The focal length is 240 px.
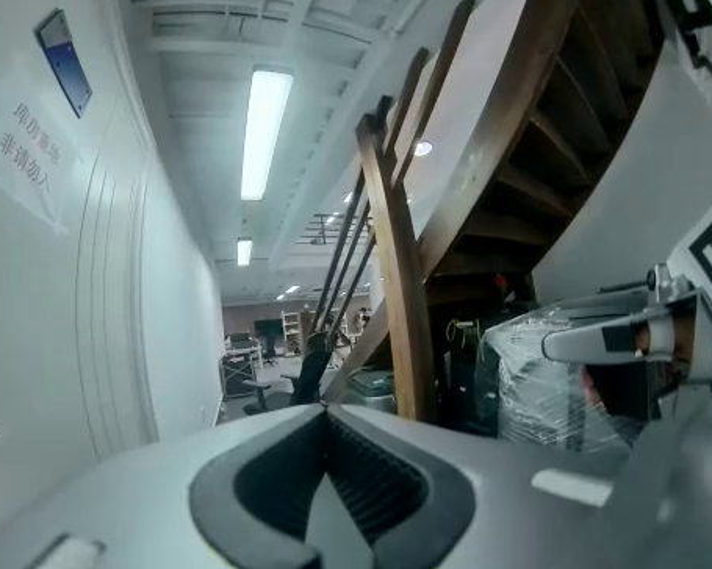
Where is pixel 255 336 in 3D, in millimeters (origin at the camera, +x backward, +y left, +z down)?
(-3827, 1740, 920)

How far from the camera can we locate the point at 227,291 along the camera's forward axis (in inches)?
143.26

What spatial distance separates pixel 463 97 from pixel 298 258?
3.086 meters

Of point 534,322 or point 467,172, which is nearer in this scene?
point 534,322

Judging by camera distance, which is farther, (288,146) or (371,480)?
(288,146)

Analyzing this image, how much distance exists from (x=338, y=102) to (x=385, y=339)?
5.211 feet

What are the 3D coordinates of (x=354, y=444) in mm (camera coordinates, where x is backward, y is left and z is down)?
(-81, -1, 62)

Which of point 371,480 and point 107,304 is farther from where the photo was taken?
point 107,304

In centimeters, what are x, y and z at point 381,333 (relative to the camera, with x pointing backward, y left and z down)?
(-150.3, -16.4, 31.6)

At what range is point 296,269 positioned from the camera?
12.582 feet

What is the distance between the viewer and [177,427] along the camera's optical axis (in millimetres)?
931

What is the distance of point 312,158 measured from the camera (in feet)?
6.030

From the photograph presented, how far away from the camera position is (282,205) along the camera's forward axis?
8.319ft

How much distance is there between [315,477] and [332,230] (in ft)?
13.101

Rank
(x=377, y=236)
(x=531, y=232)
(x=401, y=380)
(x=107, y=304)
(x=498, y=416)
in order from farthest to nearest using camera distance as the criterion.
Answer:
(x=531, y=232) → (x=377, y=236) → (x=401, y=380) → (x=498, y=416) → (x=107, y=304)

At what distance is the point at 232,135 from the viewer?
4.596ft

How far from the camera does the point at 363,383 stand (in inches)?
58.03

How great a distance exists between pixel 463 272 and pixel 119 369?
159.9 centimetres

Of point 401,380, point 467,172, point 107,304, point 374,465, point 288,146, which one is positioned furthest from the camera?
point 288,146

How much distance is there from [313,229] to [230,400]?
9.644 feet

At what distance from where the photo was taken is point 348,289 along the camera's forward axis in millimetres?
1706

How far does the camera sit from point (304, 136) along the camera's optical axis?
160.4cm

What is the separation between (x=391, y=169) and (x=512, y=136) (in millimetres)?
641
